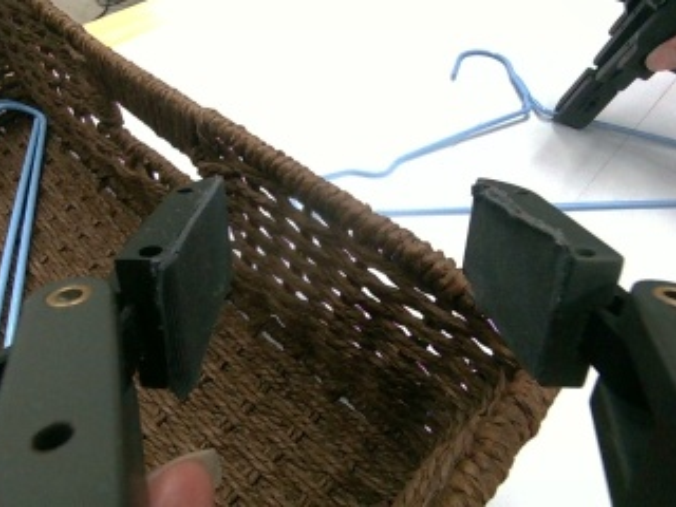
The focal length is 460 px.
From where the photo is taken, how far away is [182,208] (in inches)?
3.62

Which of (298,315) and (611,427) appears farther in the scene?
(298,315)

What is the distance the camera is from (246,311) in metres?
0.243

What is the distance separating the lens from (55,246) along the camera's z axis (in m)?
0.262

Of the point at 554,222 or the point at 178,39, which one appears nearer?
the point at 554,222

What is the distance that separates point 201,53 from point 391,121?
0.609 ft

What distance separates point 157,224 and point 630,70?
335mm

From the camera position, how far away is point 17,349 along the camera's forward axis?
0.200 ft

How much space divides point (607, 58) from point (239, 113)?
274 mm

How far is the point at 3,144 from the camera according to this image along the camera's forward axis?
0.311 metres

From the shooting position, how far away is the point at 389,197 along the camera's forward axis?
30.9cm

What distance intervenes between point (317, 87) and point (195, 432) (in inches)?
11.27

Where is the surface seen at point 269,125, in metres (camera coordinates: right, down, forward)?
(-0.052, -0.097, 0.347)

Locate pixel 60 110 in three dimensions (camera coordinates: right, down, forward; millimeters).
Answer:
(-171, -88, 273)

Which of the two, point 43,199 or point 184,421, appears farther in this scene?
point 43,199

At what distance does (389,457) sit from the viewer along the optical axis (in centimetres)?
20.5

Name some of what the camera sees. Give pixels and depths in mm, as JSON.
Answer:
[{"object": "brown wicker basket", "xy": [313, 180], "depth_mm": 150}]

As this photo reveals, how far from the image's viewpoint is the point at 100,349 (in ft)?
0.203
